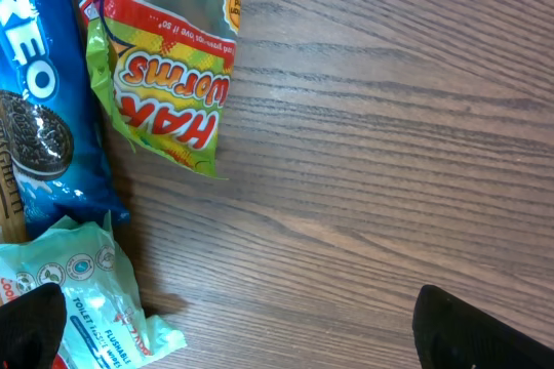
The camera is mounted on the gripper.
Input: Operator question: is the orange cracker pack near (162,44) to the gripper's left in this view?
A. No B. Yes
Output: B
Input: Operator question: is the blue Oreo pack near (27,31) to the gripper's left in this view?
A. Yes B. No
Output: A
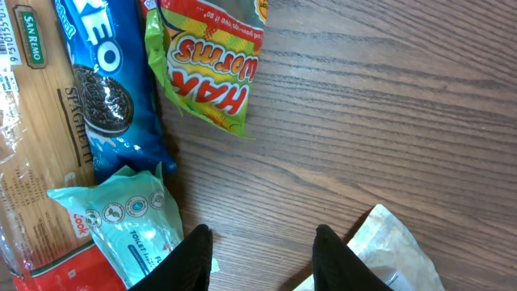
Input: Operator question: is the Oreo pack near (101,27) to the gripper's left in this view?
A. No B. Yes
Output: B
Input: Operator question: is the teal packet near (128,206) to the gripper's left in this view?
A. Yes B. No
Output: A
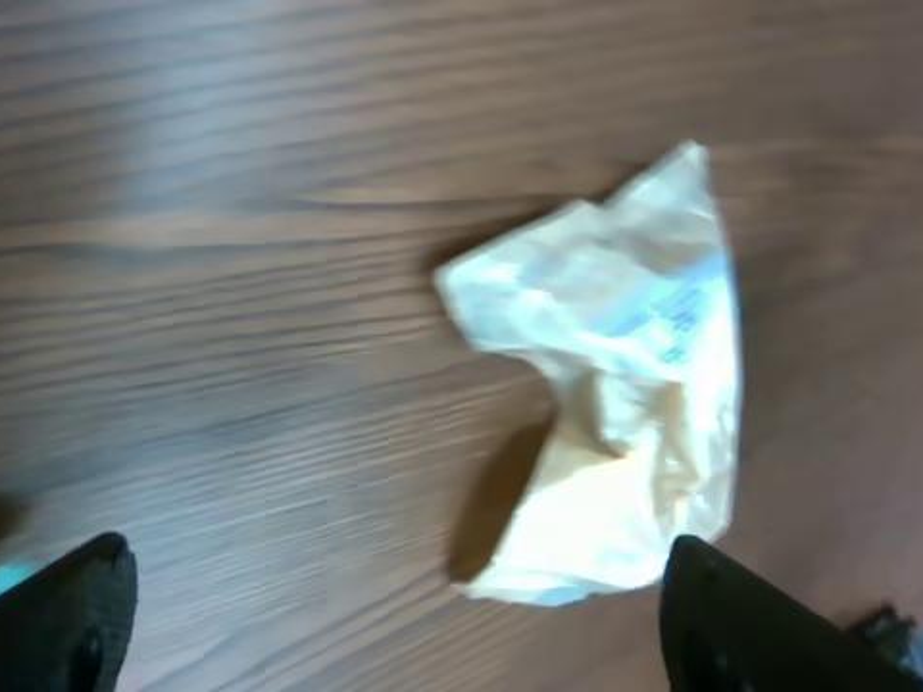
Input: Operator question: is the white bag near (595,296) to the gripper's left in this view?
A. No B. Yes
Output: A
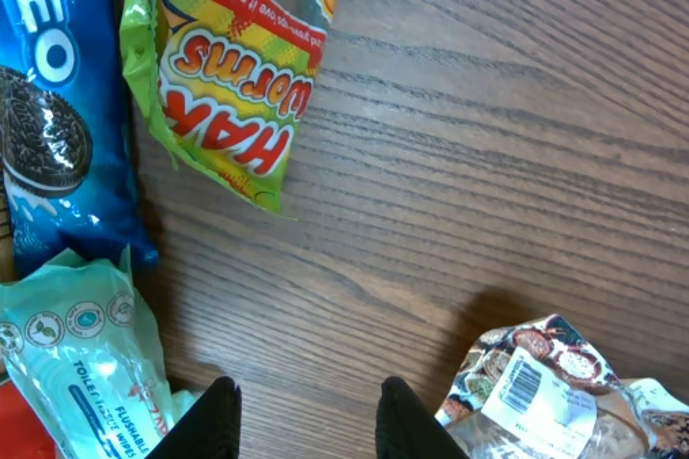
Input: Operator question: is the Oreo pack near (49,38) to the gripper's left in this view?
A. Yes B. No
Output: A
